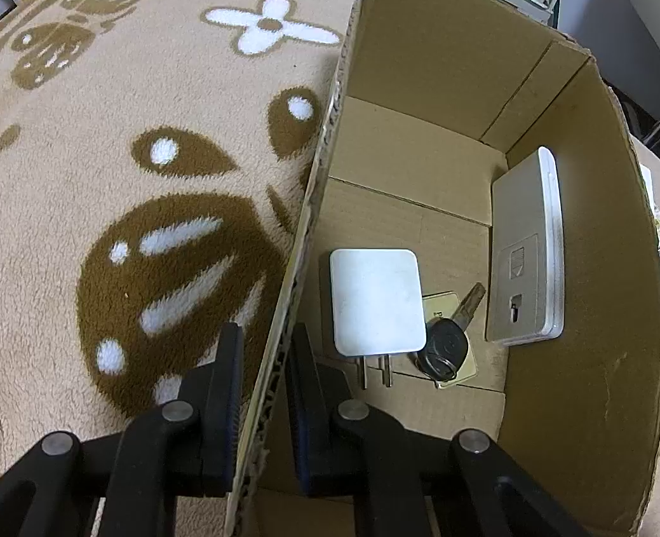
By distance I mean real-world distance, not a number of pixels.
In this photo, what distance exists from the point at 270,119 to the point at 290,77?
0.04 meters

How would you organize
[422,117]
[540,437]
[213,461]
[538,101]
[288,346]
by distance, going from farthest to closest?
[422,117]
[538,101]
[540,437]
[288,346]
[213,461]

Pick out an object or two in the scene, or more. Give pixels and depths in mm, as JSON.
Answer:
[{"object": "rug", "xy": [14, 214], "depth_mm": 173}, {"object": "box", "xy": [580, 316], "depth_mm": 161}, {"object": "white charger", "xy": [375, 300], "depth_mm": 178}, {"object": "small yellow tag", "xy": [439, 305], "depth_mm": 208}]

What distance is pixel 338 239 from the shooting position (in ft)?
0.68

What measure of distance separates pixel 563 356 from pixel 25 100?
0.38m

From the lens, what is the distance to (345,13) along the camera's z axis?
0.970ft

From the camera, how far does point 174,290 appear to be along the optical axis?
179 mm

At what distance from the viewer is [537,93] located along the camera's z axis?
0.20 m

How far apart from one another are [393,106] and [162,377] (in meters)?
0.21

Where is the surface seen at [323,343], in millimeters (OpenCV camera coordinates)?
(-2, 35, 184)

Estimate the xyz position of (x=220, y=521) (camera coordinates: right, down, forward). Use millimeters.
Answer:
(-45, 122, 153)

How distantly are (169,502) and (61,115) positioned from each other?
10.09 inches

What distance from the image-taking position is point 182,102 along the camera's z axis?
0.22 meters

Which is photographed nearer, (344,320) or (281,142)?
(344,320)

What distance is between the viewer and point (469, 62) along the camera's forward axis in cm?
19.7

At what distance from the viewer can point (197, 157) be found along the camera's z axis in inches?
8.17

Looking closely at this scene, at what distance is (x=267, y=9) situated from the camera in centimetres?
27.7

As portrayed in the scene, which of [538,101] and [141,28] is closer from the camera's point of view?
[538,101]
